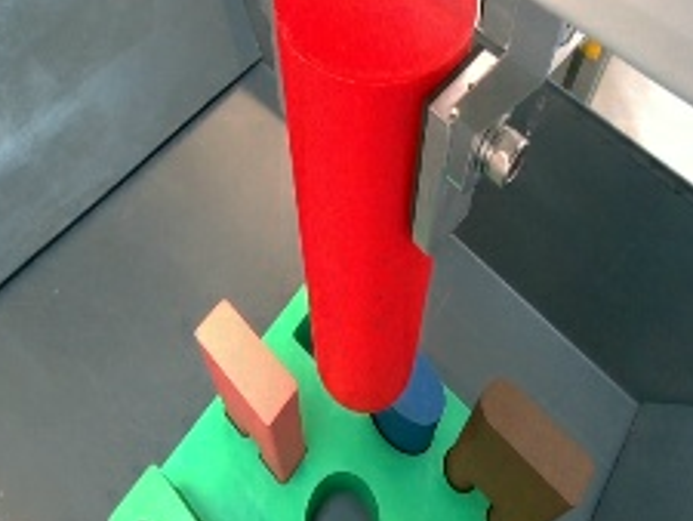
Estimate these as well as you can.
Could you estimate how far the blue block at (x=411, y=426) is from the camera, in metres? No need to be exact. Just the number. 0.32
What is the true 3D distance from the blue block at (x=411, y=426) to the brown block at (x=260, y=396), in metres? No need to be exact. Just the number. 0.11
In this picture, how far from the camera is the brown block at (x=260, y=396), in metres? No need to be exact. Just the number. 0.27
